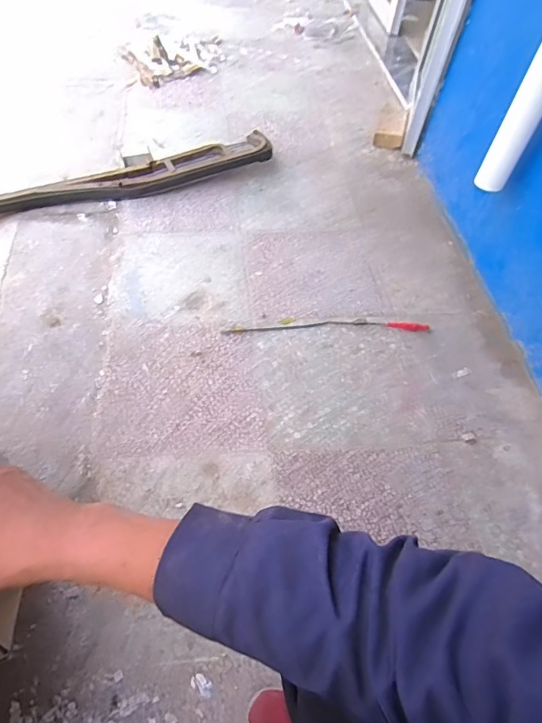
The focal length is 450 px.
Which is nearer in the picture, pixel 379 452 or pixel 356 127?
pixel 379 452

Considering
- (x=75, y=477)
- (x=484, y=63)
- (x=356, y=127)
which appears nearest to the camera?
(x=75, y=477)

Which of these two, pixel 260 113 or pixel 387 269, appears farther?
pixel 260 113

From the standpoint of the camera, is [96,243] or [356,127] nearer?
[96,243]

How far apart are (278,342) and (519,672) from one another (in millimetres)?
1022

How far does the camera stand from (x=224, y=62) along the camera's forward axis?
2316 mm

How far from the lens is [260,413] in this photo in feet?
3.46

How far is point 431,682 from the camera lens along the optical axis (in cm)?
22.5

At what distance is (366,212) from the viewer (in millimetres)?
1613

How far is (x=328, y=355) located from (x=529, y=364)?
1.656ft

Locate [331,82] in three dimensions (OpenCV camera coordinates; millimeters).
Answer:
(264, -1248, 2247)

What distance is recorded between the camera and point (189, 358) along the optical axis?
44.86 inches

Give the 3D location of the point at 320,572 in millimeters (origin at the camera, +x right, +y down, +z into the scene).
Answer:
(32, 135, 277)

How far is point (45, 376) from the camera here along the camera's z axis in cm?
108.0

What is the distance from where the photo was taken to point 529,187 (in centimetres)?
123.4

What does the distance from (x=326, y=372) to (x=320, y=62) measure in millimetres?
1886

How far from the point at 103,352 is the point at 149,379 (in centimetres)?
15.1

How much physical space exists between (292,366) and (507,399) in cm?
53.2

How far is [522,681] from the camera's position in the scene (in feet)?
0.64

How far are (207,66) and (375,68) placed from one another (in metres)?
0.81

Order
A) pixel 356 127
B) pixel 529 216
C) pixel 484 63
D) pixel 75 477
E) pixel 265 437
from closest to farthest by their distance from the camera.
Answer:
pixel 75 477
pixel 265 437
pixel 529 216
pixel 484 63
pixel 356 127

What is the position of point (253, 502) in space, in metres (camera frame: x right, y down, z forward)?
(-0.037, 0.294, 0.908)

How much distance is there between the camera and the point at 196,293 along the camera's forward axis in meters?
1.30
